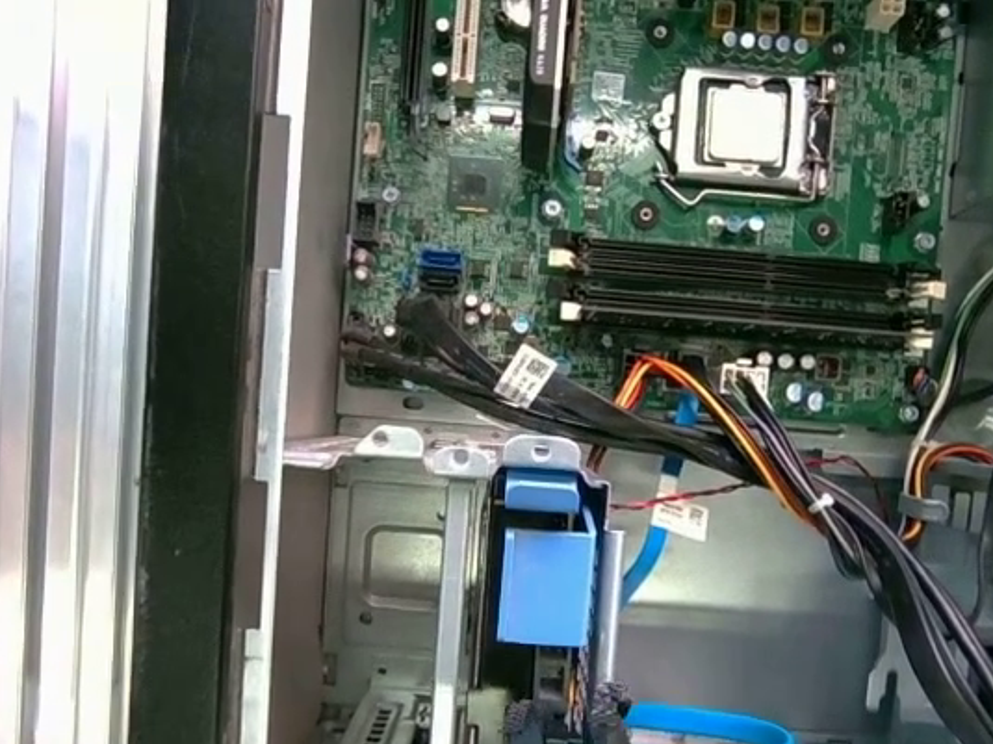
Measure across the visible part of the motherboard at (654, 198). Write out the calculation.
Physical span ~ 24.3 cm
Opposite edges: (357, 183), (941, 213)
Span in the image = sqrt((941 - 357)**2 + (213 - 183)**2) = 585 px
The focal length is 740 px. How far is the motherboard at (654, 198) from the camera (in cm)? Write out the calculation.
Depth = focal length * physical span / span in the image = 740 * 24.3 / 585 = 30.7 cm
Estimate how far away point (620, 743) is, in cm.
13.6
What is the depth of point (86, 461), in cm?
32.1
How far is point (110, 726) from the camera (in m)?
0.33
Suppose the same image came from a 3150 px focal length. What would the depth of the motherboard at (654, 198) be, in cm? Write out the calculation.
Depth = focal length * physical span / span in the image = 3150 * 24.3 / 585 = 130.8 cm
